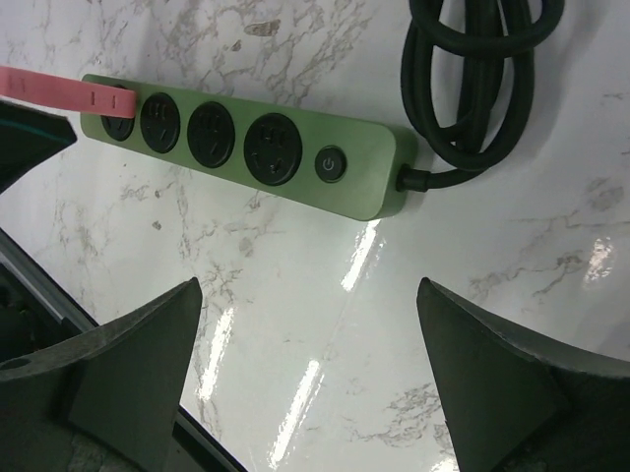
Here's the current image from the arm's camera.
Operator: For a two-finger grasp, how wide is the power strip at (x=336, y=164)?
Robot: 4.4 centimetres
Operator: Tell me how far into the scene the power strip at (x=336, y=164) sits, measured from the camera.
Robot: 18.0 centimetres
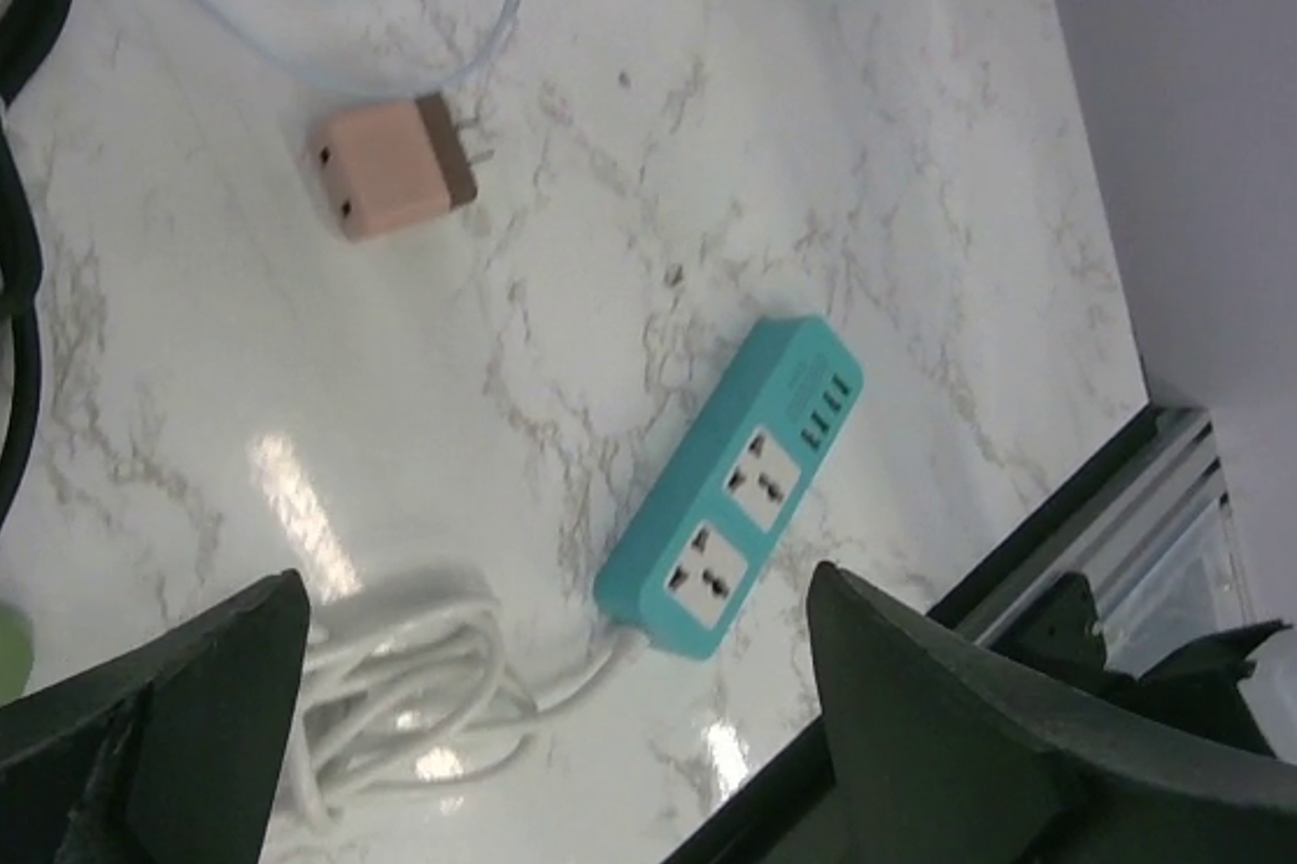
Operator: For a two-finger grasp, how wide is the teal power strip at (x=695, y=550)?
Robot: 5.7 centimetres
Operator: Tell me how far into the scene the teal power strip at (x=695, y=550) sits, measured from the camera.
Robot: 36.8 centimetres
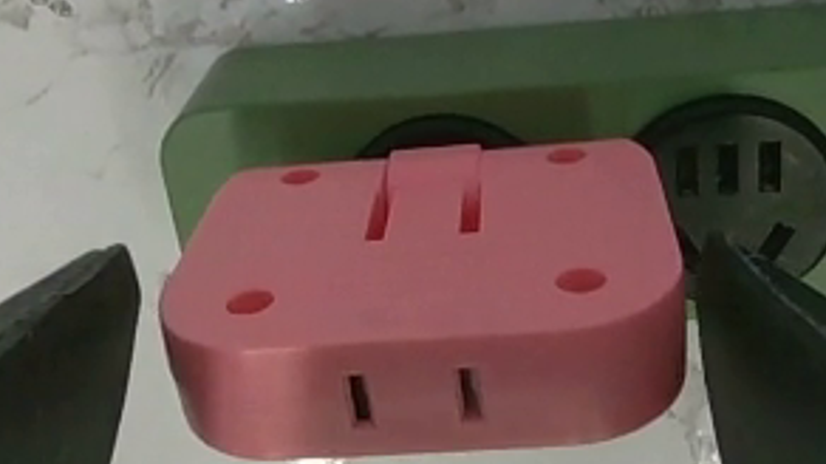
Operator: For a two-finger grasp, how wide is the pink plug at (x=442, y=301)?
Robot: 6.2 centimetres
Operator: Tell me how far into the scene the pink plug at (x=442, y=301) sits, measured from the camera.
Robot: 13.0 centimetres
